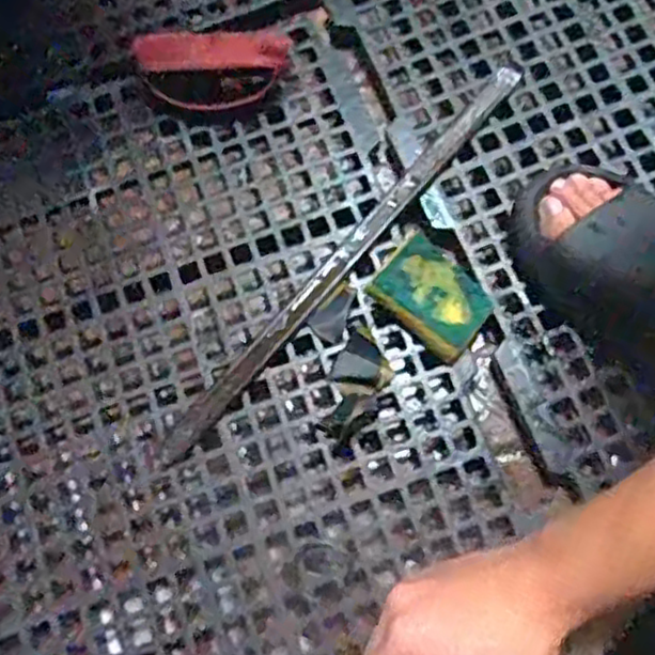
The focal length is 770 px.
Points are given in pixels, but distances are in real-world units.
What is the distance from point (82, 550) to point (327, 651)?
0.710ft

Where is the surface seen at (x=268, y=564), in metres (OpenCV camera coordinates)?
(-0.048, 0.194, 0.638)

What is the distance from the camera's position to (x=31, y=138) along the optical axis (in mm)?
738

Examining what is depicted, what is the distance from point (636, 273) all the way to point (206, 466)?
0.390m

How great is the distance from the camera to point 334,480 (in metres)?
0.650

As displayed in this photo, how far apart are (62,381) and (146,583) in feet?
0.628

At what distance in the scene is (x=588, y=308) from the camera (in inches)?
25.69

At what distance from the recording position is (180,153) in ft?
2.416

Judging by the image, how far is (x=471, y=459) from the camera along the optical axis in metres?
0.643

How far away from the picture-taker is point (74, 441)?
0.675 m

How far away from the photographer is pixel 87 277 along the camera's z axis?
0.711m

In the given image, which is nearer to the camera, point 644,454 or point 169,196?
point 644,454

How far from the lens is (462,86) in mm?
738

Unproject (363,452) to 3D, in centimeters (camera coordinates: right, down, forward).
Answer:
(3.1, 10.5, 65.3)

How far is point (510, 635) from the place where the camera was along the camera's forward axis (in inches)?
15.47

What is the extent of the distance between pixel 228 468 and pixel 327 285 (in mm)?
180

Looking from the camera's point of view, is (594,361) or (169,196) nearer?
(594,361)

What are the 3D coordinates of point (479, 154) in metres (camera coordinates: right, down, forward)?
(0.141, -0.161, 0.717)

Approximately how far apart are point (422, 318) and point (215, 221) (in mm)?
219

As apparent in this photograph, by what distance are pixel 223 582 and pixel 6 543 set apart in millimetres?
184

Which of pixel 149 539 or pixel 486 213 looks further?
pixel 486 213
